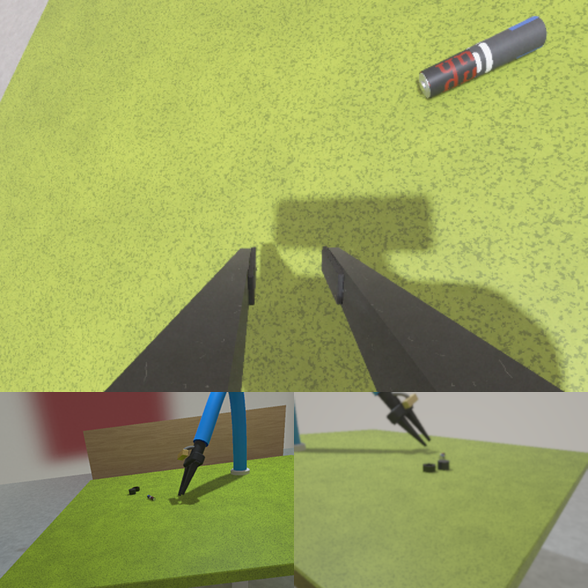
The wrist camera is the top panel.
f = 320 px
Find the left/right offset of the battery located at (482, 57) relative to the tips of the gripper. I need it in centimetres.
Relative to the jaws, the side-to-side position of the battery located at (482, 57) is 9.0 cm to the right.
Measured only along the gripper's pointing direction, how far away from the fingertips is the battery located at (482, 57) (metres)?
Moving straight along its axis, the tool tip reaches the level of the battery located at (482, 57) after 0.032 m.
